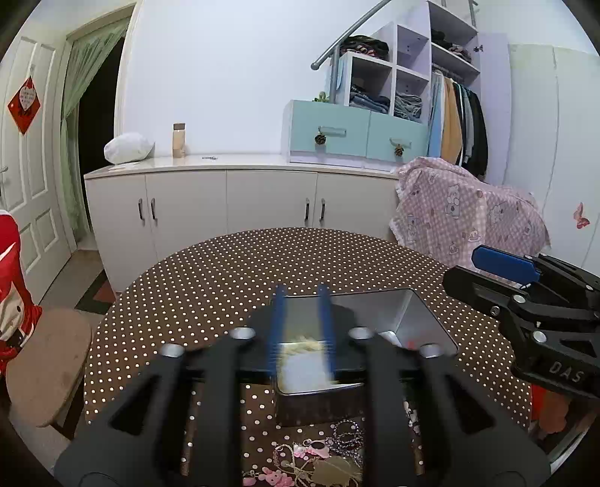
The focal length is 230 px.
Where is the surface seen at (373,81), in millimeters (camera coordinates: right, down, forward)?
(412, -863, 1084)

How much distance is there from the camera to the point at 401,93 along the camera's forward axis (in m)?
1.002

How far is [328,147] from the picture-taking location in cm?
100.0

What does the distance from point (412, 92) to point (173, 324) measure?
1495 millimetres

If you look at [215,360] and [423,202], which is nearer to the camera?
[215,360]

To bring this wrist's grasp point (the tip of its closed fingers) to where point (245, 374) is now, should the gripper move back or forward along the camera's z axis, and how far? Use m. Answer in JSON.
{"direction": "back", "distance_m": 0.064}

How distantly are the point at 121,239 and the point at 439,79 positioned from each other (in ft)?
6.103

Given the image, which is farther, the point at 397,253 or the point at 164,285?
the point at 397,253

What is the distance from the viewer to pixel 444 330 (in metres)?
0.153

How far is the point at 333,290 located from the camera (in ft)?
1.018

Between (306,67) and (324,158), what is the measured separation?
63.6 centimetres

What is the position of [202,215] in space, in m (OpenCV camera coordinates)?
(-0.421, -0.071, 0.921)

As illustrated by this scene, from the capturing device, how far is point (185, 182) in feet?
2.805

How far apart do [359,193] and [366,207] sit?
8.4 cm

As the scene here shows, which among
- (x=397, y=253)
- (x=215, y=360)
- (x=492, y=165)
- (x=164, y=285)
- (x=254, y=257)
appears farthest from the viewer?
(x=492, y=165)

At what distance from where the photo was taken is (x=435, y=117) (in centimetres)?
97.3

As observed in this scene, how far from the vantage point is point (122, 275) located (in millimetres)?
965

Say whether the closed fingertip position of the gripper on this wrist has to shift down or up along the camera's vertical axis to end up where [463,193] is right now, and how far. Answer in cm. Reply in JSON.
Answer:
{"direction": "up", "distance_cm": 17.9}

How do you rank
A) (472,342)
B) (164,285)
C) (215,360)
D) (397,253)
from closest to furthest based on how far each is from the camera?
1. (215,360)
2. (472,342)
3. (164,285)
4. (397,253)

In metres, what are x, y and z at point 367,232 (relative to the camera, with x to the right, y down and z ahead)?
(0.319, 0.004, 1.096)

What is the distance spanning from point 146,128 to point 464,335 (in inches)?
64.74

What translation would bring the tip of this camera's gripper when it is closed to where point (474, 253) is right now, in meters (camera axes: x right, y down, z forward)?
(0.132, -0.019, 0.010)

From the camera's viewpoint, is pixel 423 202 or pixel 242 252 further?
pixel 423 202

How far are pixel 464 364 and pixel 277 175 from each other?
874 millimetres

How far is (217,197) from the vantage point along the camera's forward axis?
906mm

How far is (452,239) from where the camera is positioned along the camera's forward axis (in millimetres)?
765

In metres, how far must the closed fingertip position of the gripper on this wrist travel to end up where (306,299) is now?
0.067
